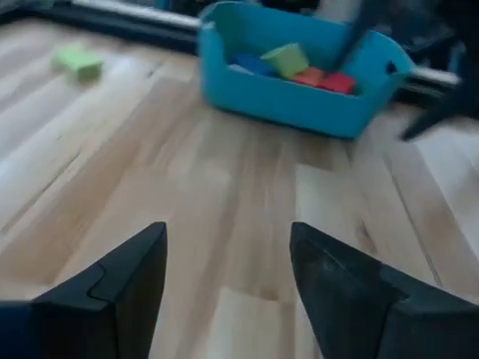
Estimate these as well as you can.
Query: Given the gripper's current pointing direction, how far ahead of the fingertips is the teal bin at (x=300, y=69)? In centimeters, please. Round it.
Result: 30 cm
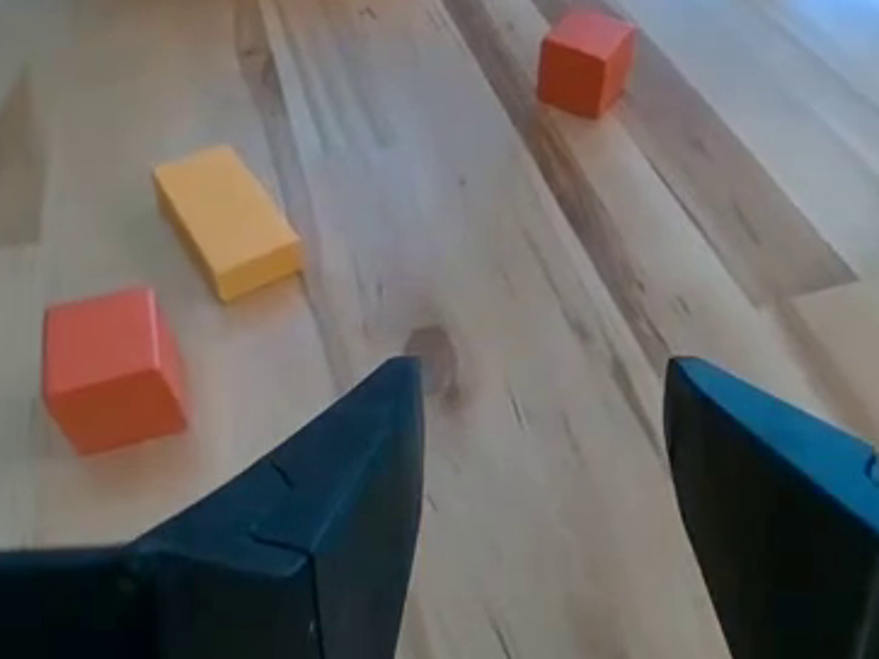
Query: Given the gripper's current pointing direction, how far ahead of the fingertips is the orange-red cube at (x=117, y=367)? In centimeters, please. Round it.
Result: 8 cm
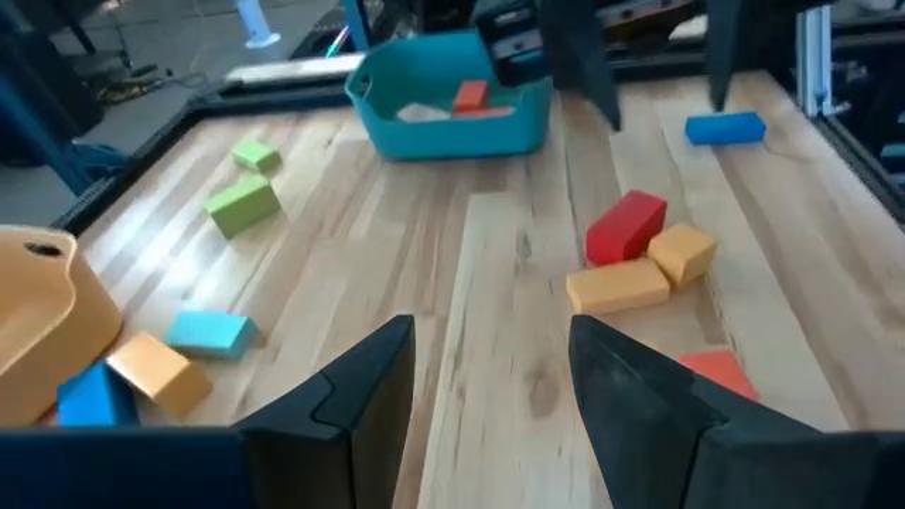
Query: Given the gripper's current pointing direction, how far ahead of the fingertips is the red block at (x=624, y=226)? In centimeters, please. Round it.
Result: 21 cm
